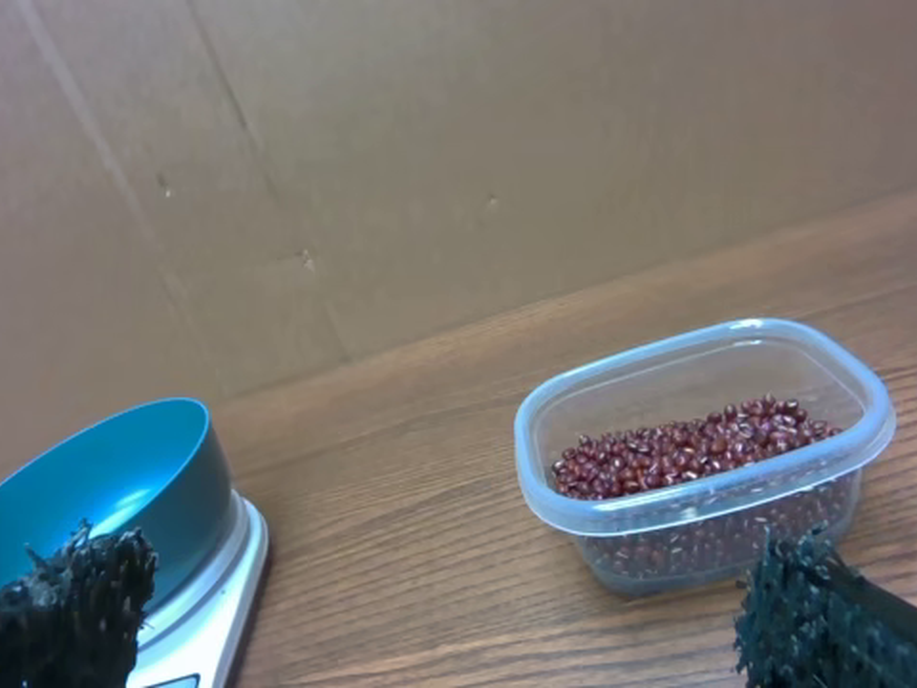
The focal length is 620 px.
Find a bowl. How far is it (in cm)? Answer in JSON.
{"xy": [665, 537], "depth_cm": 26.0}
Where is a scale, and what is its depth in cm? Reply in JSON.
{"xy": [190, 637], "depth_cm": 33.8}
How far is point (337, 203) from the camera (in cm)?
59.2
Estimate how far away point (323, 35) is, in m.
0.534
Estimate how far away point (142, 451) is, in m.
0.437
